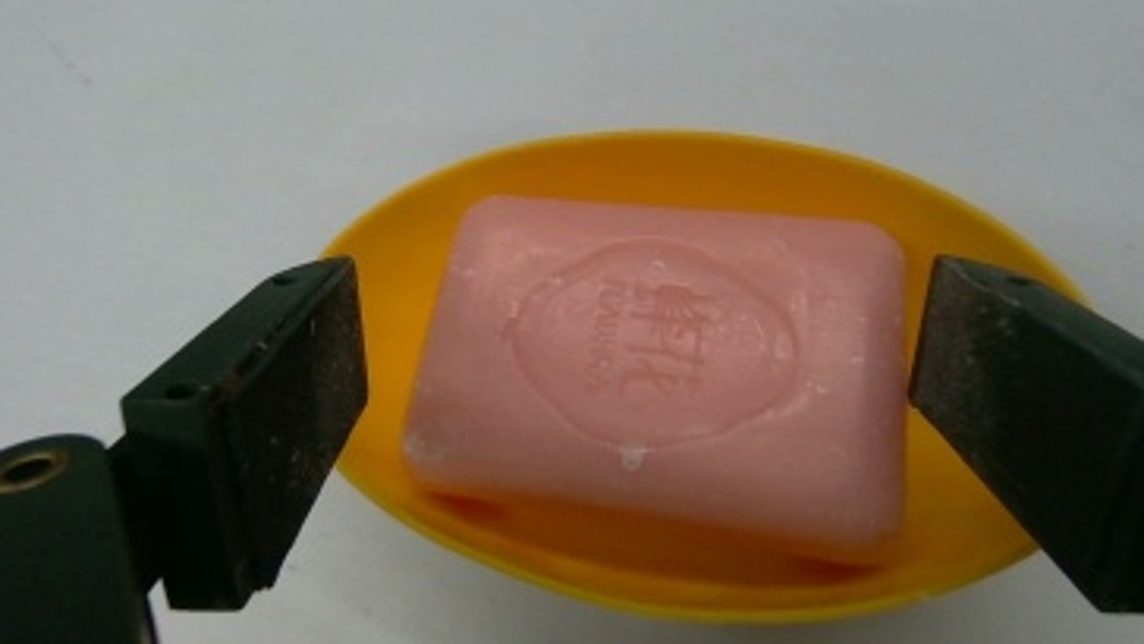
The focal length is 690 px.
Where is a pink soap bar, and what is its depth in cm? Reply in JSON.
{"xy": [661, 375], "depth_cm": 8.6}
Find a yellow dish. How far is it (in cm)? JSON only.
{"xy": [623, 560], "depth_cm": 10.3}
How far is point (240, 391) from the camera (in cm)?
6.5
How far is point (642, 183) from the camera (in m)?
0.132
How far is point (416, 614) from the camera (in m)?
0.148
